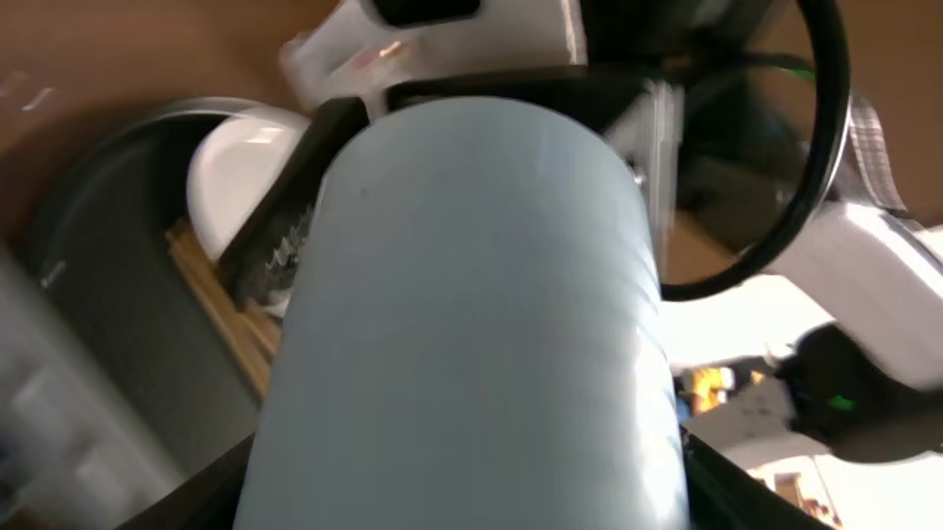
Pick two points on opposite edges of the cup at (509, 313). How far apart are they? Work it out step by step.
Real span ≈ 6.2 cm
Endpoints: (288, 313), (657, 313)
Span in the image = 657 − 288 = 369 px
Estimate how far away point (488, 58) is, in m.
0.158
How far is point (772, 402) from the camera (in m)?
0.392
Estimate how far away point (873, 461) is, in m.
0.334
